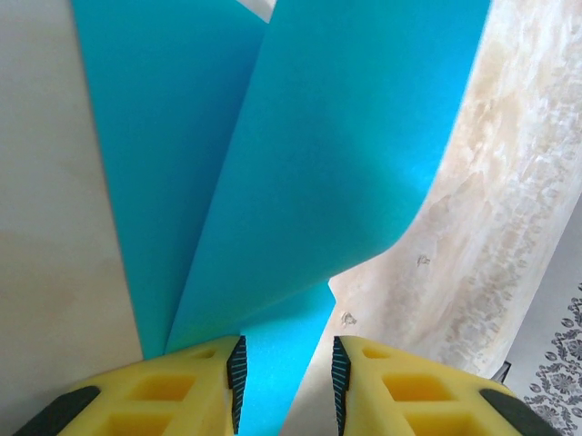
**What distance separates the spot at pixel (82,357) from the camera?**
6.5 cm

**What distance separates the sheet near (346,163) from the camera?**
6.9 cm

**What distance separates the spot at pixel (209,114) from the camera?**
6.5 cm

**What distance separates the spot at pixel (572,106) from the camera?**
26.0 cm

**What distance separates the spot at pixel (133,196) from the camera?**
6.2 cm

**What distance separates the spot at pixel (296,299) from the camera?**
9.9 cm

